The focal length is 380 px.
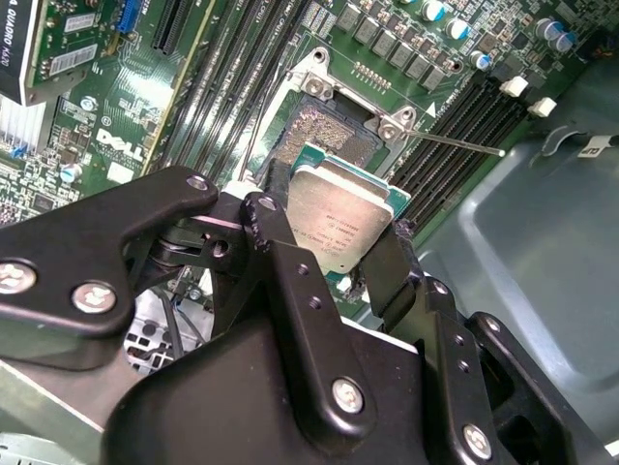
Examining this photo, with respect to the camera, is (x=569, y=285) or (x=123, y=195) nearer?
(x=123, y=195)

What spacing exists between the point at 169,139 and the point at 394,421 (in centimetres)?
18.5

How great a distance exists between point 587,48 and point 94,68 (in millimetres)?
247

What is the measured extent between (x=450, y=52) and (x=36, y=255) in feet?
0.64

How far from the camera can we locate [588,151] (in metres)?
0.17

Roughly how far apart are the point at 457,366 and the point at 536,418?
26 mm

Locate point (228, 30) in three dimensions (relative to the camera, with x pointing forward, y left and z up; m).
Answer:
(0.181, 0.038, 0.095)

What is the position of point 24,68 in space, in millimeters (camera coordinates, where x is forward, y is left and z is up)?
(126, 94, 54)

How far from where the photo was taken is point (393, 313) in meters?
0.13

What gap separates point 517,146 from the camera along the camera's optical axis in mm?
215

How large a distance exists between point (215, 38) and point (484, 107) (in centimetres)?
14.1

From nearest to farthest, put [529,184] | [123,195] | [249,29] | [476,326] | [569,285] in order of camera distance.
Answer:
[123,195] → [476,326] → [569,285] → [249,29] → [529,184]

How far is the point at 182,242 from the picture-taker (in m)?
0.10

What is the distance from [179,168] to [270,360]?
0.06m

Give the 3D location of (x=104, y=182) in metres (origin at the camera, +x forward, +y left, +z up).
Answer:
(0.228, 0.122, 0.029)

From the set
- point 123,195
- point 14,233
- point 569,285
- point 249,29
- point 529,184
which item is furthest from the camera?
point 529,184

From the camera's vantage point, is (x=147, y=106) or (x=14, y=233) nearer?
(x=14, y=233)

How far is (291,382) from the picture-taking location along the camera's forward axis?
0.07 m

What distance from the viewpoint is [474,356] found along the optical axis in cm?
9.3

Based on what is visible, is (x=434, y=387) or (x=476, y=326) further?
(x=476, y=326)

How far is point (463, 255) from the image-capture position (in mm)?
216

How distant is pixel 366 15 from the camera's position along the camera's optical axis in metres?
0.18

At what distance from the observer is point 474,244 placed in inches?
8.43
